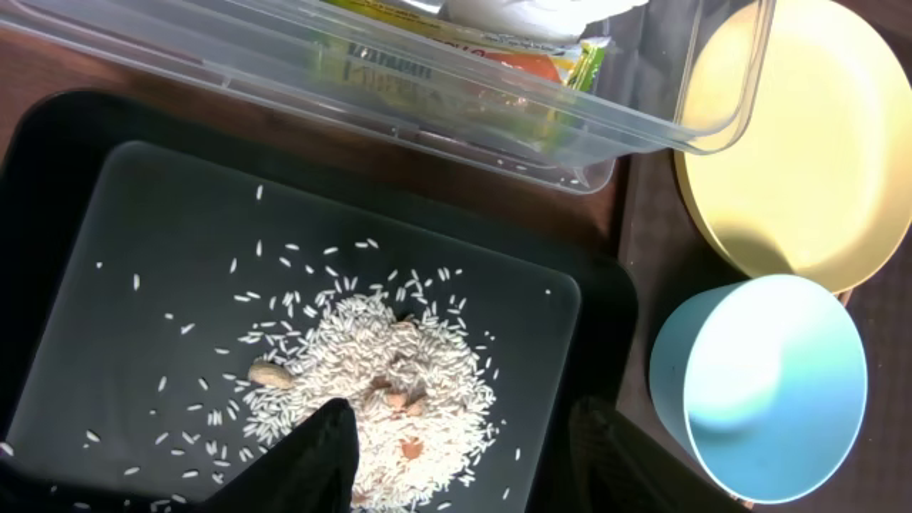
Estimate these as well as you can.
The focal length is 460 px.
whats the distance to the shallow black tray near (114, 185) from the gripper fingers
20.4 centimeters.

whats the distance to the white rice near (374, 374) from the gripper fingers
14.7 centimeters.

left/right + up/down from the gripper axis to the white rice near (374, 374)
4.3 centimeters left / 8.3 centimeters down.

